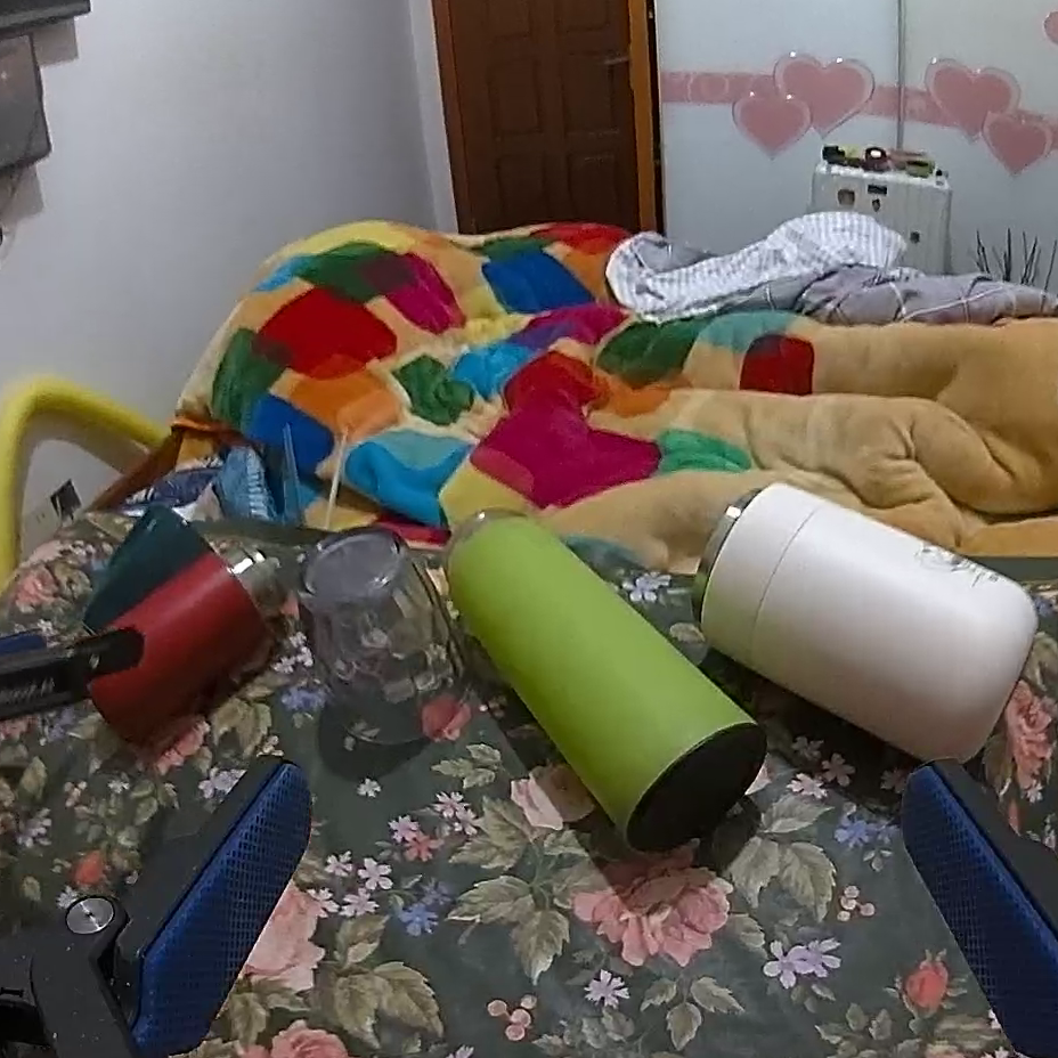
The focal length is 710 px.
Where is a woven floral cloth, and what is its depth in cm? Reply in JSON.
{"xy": [504, 1052], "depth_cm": 21.0}
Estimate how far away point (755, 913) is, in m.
0.244
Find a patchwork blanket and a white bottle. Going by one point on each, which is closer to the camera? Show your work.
Patchwork blanket: at (460, 379), depth ≈ 83.6 cm
White bottle: at (890, 631), depth ≈ 25.2 cm
Comparison: 25.2 < 83.6
Answer: white bottle
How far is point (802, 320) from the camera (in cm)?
74.4
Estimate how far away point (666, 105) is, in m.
1.755
